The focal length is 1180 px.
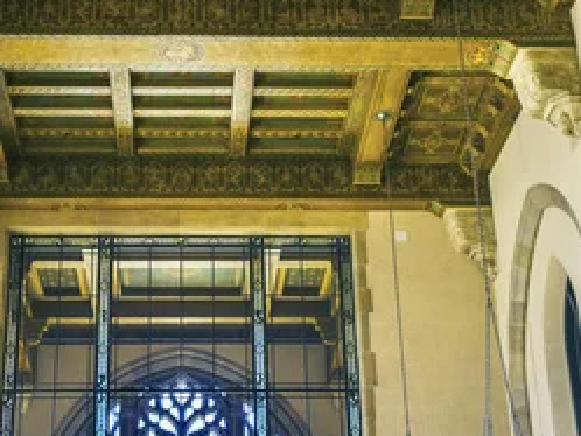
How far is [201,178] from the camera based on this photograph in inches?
622

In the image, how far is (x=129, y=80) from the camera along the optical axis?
1390 cm

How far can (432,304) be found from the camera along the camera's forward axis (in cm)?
1539

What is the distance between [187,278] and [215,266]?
0.87 metres

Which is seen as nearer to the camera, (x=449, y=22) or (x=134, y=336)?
(x=449, y=22)

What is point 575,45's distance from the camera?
41.1ft

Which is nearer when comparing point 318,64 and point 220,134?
point 318,64

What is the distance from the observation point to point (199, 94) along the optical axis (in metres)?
14.5

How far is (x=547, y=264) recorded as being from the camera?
45.1 ft

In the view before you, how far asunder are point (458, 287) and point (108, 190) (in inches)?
188

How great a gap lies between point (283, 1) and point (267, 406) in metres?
5.26

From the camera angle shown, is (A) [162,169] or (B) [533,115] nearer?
(B) [533,115]

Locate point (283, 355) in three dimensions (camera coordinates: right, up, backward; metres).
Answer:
(-0.12, -2.35, -20.05)

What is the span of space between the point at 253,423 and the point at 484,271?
11.4ft

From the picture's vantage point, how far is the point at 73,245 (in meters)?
15.6

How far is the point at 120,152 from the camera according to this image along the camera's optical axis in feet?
51.1

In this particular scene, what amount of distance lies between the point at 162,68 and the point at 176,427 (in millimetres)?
6069

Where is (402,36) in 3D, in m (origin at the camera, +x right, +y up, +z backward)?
(1.15, 1.88, -12.51)

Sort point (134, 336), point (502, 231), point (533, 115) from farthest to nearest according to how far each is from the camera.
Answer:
point (134, 336) → point (502, 231) → point (533, 115)

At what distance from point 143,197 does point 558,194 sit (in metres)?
5.50

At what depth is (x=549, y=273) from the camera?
45.1 ft

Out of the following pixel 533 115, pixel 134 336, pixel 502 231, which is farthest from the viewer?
pixel 134 336

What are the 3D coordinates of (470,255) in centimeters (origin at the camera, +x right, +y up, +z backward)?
(232, -49, -1558)
